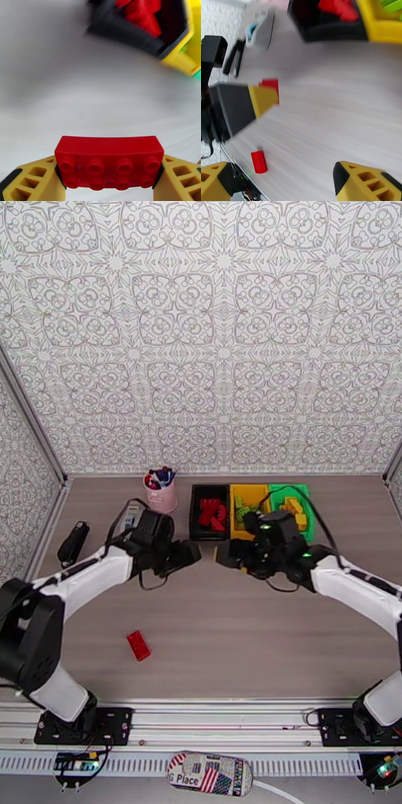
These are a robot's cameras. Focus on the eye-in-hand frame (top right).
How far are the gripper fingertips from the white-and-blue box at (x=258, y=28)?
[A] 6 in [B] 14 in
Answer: B
